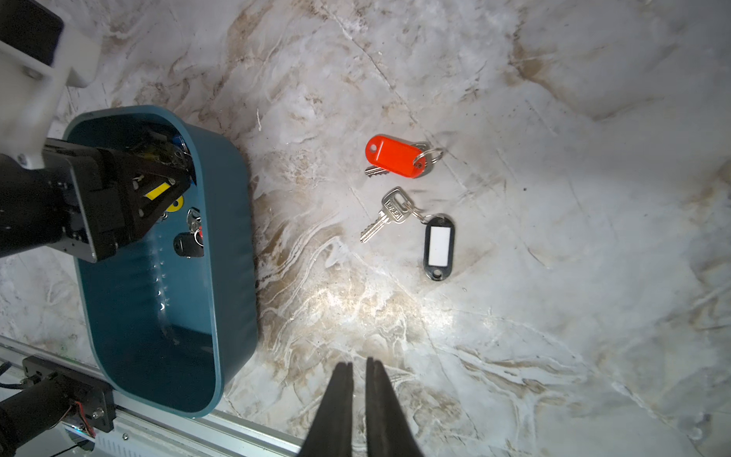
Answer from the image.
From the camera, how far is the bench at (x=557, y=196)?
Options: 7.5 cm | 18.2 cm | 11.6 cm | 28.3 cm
18.2 cm
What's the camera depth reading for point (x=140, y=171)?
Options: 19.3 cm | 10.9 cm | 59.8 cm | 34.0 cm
19.3 cm
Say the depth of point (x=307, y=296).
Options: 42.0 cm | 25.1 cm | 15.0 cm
25.1 cm
